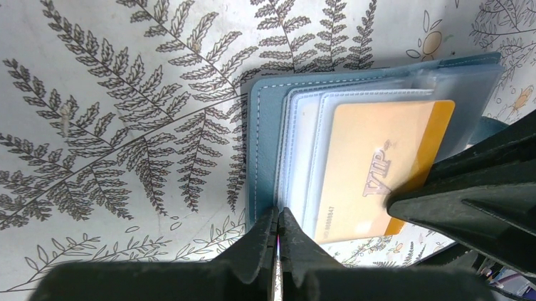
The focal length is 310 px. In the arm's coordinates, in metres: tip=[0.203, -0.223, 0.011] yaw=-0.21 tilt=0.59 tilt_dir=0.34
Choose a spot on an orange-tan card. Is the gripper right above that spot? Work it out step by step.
Orange-tan card: at (387, 134)
Going straight down, the gripper lands at: (272, 207)
Offset right in the image ≈ 0.048 m
Offset up in the image ≈ 0.038 m
Image right, in the arm's axes = (cos(yaw), sin(yaw)) = (cos(-0.21), sin(-0.21)) = (0.978, -0.208)
Image up, in the arm's axes = (-sin(yaw), cos(yaw)) = (0.208, 0.978)
Move = offset right * image right + offset up * image up = 0.048 * (0.978, -0.208) + 0.038 * (0.208, 0.978) = (0.055, 0.027) m
Target = tip + move = (0.203, -0.223) + (0.055, 0.027) = (0.258, -0.196) m
Length of the move = sqrt(0.055^2 + 0.027^2) = 0.061 m
Lined up (within 0.02 m)? 0.061 >= 0.02, so no
